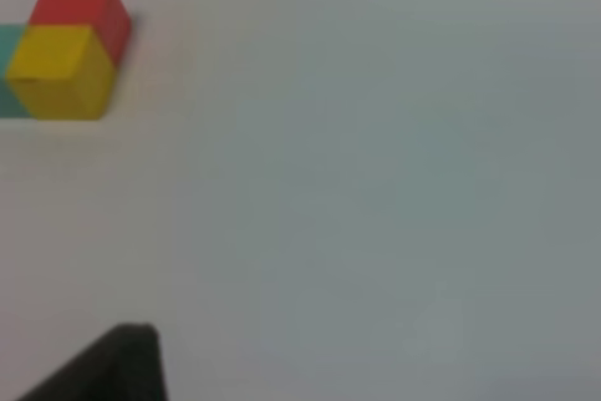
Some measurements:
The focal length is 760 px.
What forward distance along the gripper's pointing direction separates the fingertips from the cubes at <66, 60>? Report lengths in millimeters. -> approx. 324 millimeters
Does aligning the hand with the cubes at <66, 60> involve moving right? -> no
